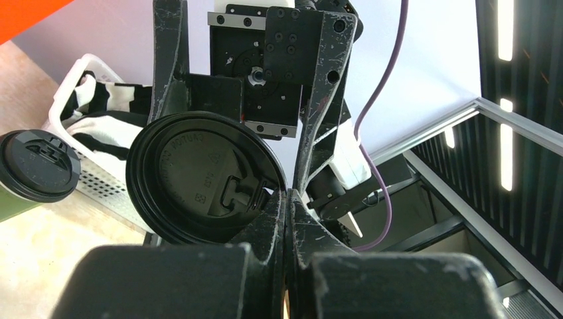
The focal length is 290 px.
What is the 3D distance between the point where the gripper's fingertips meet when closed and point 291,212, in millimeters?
40

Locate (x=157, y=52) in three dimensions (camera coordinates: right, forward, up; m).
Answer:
(-0.087, 0.191, 0.072)

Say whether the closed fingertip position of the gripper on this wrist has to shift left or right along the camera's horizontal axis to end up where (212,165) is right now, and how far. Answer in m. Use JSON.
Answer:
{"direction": "left", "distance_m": 0.040}

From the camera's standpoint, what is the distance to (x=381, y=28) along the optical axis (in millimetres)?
740

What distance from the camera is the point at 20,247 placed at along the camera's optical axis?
370mm

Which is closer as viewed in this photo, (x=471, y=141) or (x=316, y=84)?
(x=316, y=84)

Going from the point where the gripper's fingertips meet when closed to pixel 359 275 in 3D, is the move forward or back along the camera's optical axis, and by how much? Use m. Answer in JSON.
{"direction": "back", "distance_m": 0.118}

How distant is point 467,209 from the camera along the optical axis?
4.189m

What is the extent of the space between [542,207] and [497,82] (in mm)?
1414

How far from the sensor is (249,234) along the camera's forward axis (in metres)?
0.088

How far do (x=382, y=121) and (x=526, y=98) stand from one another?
8.108ft

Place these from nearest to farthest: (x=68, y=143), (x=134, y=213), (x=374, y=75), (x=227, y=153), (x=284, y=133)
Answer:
(x=227, y=153)
(x=284, y=133)
(x=68, y=143)
(x=134, y=213)
(x=374, y=75)

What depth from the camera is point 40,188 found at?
1.014 ft

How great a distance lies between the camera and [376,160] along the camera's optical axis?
3.290 ft

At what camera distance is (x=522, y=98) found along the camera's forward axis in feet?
8.460

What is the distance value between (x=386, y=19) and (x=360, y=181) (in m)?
0.471

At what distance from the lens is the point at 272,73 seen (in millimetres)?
208

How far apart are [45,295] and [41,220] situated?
0.351 feet

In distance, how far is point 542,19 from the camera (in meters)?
2.112

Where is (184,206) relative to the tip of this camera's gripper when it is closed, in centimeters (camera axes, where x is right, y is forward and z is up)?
(-6.0, 1.9, -0.8)

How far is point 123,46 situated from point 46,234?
41.9 cm

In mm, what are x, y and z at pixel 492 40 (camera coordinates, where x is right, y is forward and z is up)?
(1902, 2618, 1102)

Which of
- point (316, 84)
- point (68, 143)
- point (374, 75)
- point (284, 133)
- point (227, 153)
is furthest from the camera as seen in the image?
point (374, 75)

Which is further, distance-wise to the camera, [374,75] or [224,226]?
[374,75]

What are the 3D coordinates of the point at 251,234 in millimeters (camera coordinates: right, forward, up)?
(-11, 88, -23)

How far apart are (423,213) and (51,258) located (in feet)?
18.230

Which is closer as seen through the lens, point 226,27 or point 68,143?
point 226,27
